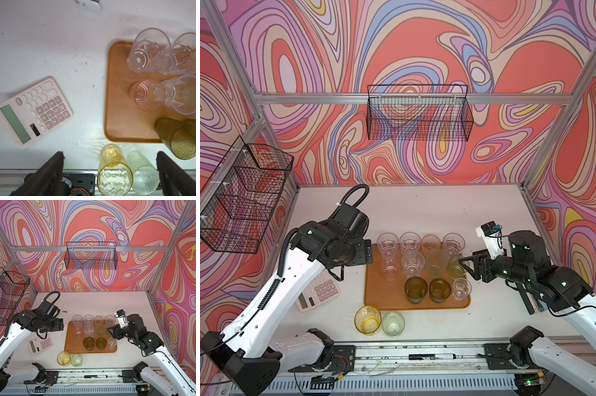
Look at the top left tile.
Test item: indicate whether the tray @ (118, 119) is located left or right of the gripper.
Going by the photo, right.
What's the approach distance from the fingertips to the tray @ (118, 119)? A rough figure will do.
0.20 m.
